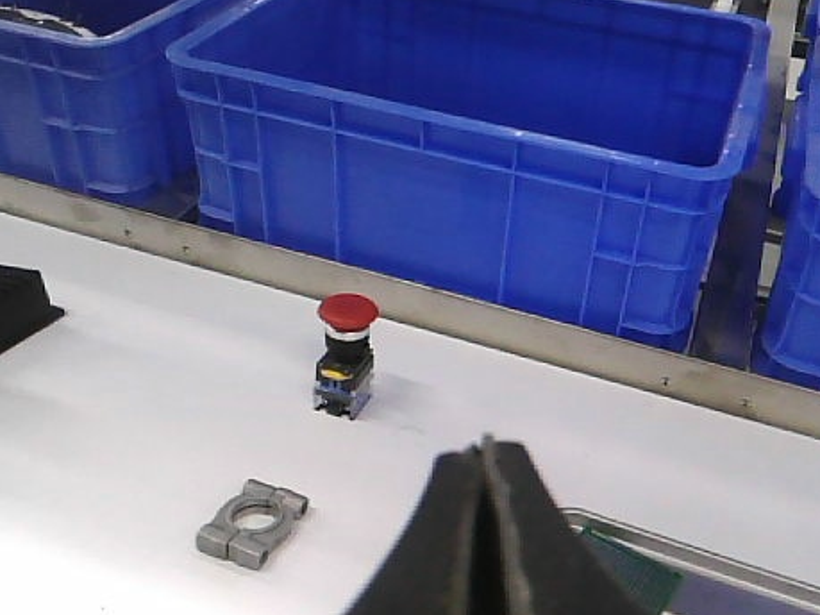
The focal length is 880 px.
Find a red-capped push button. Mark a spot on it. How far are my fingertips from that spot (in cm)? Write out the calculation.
Where the fingertips would meet: at (489, 514), depth ≈ 11.7 cm
Red-capped push button: at (347, 311), depth ≈ 55.9 cm
Ahead = object depth - fingertip depth = 55.9 - 11.7 = 44.2 cm
Right of the fingertips ≈ -7.9 cm
Down from the fingertips ≈ -0.7 cm
Straight-line distance = sqrt(ahead^2 + right^2 + down^2) = sqrt(44.2^2 + (-7.9)^2 + (-0.7)^2) = 44.9 cm
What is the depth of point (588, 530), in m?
0.51
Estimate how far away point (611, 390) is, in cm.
64.7
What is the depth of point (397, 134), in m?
0.62
